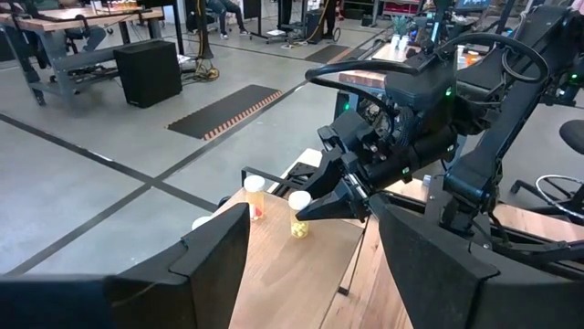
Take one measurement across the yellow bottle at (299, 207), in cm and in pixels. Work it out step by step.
Physical size ≈ 6.2 cm
Edge pixels: (299, 191), (299, 238)
Size in pixels = 238 - 191 = 47 px
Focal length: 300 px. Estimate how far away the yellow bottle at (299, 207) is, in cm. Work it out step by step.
Distance = focal length * physical size / size in pixels = 300 * 6.2 / 47 = 39.6 cm
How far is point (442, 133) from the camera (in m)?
0.338
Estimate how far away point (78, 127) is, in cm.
273.7
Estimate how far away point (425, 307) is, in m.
0.077
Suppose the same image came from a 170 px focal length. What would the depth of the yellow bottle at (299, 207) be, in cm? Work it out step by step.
Distance = focal length * physical size / size in pixels = 170 * 6.2 / 47 = 22.4 cm
